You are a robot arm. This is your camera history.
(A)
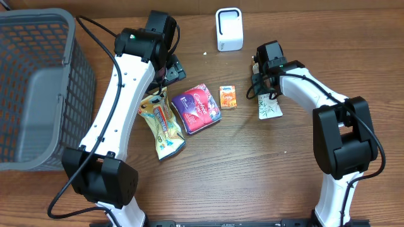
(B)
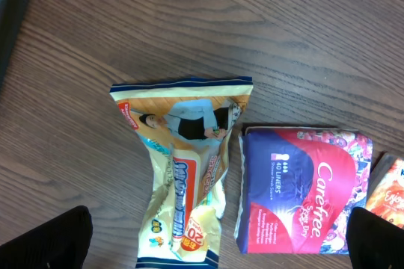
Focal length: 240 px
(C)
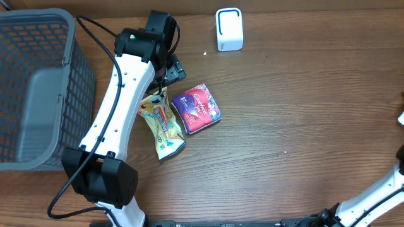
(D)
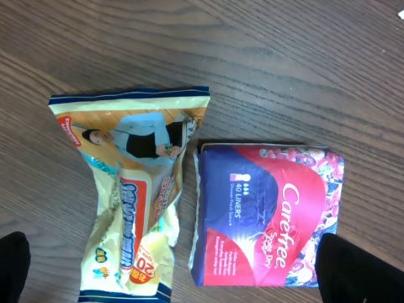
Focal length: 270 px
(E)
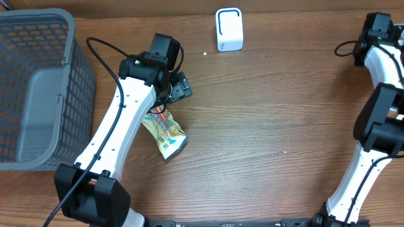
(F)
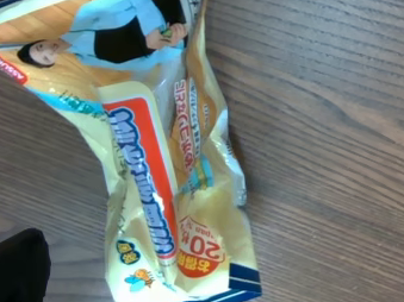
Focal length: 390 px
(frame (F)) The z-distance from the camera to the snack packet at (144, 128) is 17 centimetres.
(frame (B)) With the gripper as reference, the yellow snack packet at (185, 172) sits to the left.
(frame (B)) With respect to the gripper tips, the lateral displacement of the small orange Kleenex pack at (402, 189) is 20 centimetres right.
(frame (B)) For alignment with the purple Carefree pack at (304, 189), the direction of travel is right.
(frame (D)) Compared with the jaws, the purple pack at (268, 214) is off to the right.
